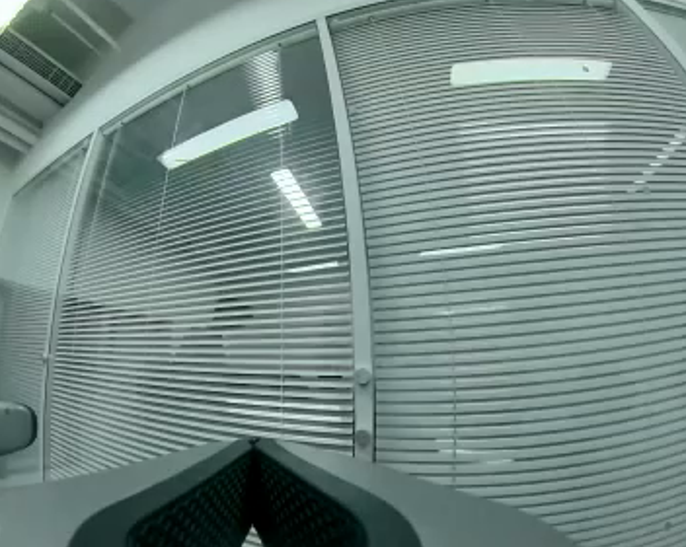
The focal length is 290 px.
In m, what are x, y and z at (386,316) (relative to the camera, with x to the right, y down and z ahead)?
(0.089, 0.084, 0.598)

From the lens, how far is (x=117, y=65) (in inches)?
57.04

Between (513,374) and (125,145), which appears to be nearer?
(513,374)

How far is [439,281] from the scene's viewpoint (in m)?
0.610

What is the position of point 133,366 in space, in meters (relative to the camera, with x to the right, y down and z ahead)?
(-0.566, 0.254, 0.642)

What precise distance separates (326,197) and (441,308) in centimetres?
37.0

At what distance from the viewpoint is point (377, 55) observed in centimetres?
88.9

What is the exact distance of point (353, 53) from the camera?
91.2 cm

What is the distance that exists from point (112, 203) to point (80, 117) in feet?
3.675

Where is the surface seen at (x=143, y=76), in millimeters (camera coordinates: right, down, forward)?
(-1016, -1141, 1237)

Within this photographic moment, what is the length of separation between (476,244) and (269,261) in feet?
1.502

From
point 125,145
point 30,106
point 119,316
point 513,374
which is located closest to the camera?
point 513,374

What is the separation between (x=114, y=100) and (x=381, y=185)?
1.640 meters

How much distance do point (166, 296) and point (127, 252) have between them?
0.882 feet

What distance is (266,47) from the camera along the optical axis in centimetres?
104.4

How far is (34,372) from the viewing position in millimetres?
715

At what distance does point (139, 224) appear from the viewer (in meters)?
0.819

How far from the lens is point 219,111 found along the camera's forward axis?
3.086 feet

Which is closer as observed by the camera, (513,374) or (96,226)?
(513,374)

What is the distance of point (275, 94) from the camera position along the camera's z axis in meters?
0.912

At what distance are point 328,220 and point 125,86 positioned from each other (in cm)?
161.5

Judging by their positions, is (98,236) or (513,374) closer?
(513,374)

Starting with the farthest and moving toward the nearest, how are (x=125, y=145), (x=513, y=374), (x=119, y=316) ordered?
(x=125, y=145) → (x=119, y=316) → (x=513, y=374)
